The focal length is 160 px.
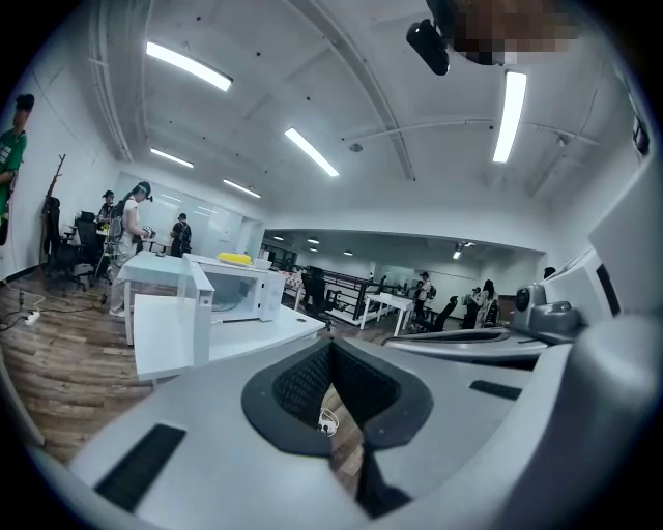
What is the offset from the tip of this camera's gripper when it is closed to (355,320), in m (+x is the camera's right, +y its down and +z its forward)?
(0.551, 1.239, 3.229)

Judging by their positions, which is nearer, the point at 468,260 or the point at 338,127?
the point at 338,127

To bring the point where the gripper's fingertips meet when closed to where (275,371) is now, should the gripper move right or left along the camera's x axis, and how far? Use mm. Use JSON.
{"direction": "left", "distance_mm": 34}

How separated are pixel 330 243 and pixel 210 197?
432.0 centimetres

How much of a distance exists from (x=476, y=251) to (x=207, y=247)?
8748 mm

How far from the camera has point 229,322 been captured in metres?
0.601

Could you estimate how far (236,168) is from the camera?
4.199 metres

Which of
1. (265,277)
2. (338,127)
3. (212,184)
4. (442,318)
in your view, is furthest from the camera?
(212,184)

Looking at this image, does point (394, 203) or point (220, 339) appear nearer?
point (220, 339)

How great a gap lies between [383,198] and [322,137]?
72.86 inches

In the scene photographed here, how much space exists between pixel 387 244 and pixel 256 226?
4.689 m

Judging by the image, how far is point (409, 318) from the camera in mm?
4144

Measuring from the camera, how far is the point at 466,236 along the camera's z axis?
2306 mm

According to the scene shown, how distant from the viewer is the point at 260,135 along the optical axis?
2.824 meters

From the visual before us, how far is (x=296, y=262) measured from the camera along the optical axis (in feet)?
18.706

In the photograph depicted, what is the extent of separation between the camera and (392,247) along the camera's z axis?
5024mm

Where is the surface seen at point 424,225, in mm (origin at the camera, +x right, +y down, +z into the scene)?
(1842, -740, 2775)

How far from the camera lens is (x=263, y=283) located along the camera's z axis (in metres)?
0.717

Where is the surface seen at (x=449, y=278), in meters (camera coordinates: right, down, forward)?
(3.868, 0.539, 4.392)

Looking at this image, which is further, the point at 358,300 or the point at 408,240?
the point at 408,240

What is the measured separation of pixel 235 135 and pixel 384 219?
412.9 cm

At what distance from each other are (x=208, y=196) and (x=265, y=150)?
244.1 cm

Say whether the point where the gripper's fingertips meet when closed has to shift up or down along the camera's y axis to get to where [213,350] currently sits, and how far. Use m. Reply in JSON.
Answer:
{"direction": "down", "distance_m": 0.229}

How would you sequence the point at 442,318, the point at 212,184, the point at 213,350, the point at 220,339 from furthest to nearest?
the point at 212,184 > the point at 442,318 > the point at 220,339 > the point at 213,350

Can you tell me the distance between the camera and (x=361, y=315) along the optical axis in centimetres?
358.3

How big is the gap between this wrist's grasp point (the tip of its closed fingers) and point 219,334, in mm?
608

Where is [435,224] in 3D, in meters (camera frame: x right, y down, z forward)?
(2.028, -0.746, 2.654)
